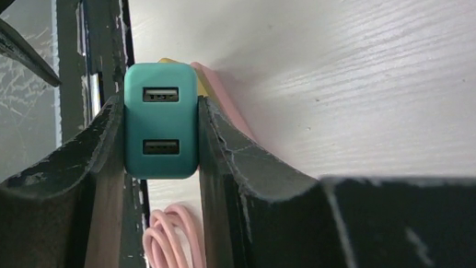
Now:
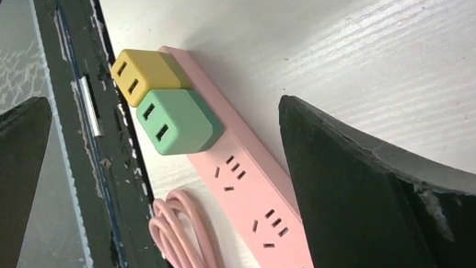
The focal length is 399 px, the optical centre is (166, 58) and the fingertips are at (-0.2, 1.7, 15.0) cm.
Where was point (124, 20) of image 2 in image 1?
[150, 29]
